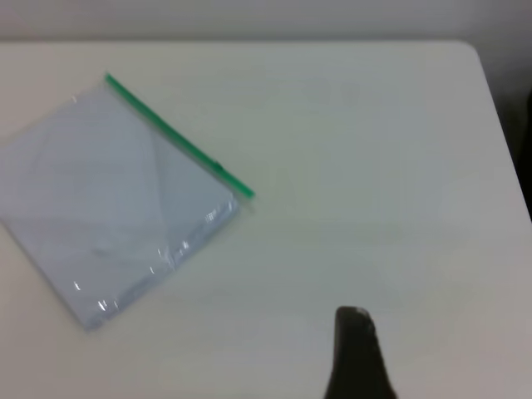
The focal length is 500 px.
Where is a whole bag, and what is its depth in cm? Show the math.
Position in the image: (116, 199)
Endpoints: (28, 253), (179, 135)
Size in pixels = √((179 - 28)² + (253 - 135)²) = 192 px
Physical size ≈ 22.3 cm
Depth = focal length · physical size / size in pixels = 500 · 22.3 / 192 = 58.1 cm
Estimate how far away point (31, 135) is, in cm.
66.0
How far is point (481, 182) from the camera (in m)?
0.580
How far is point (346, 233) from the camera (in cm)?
55.1
